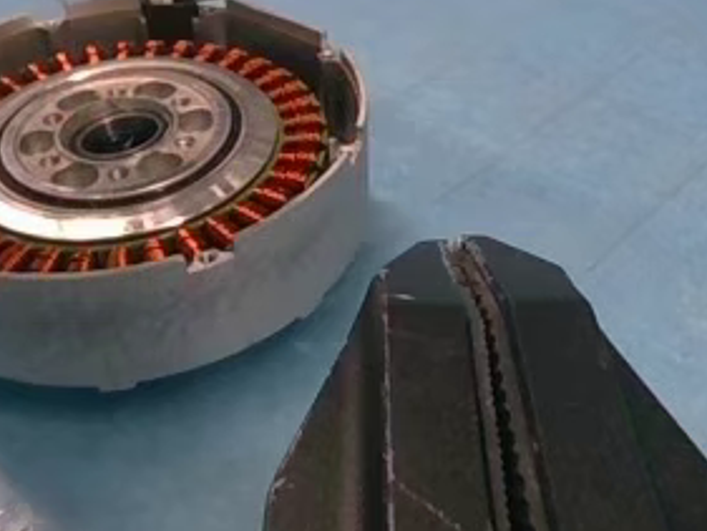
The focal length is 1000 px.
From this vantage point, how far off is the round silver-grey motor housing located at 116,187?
about 179 mm
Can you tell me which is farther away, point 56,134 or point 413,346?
point 56,134
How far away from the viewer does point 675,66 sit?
about 258 mm
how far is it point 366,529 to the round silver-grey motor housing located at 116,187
about 125 mm
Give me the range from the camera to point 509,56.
about 263 mm
